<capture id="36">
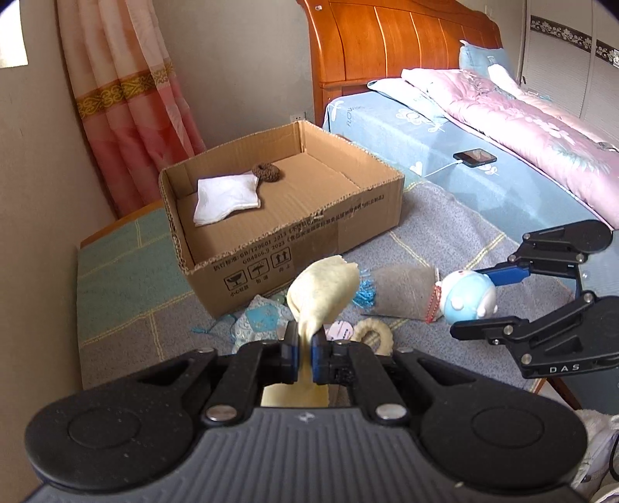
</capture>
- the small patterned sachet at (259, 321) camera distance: 26 centimeters
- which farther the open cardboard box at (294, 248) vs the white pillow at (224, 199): The white pillow
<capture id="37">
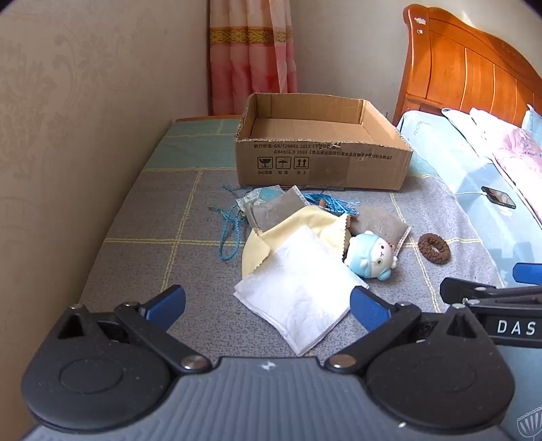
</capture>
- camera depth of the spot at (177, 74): 53 centimeters
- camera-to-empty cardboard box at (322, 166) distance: 33 centimeters
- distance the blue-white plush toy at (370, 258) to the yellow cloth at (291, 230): 9 centimeters
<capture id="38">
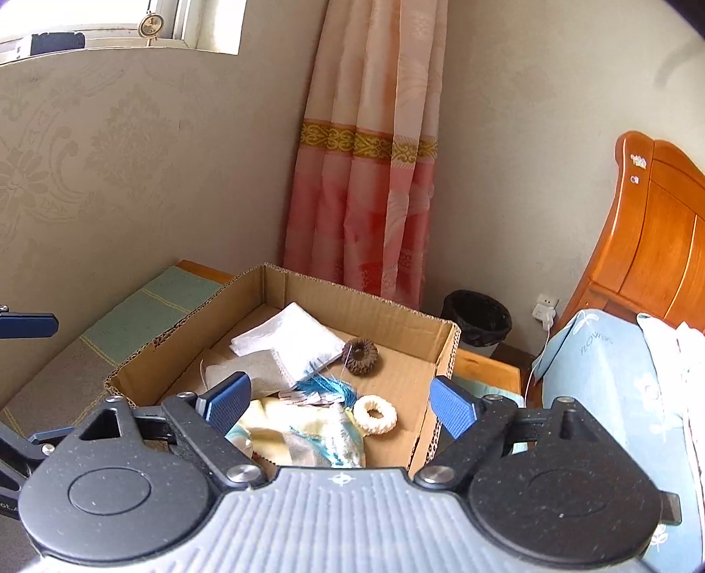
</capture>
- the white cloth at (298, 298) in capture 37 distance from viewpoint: 23 centimeters
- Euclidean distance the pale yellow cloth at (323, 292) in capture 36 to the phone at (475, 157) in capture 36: 81 centimeters
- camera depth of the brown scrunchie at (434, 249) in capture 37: 28 centimeters
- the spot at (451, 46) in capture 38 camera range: 77 centimeters
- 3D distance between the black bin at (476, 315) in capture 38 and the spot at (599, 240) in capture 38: 53 centimeters
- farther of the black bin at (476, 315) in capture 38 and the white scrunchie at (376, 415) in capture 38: The black bin
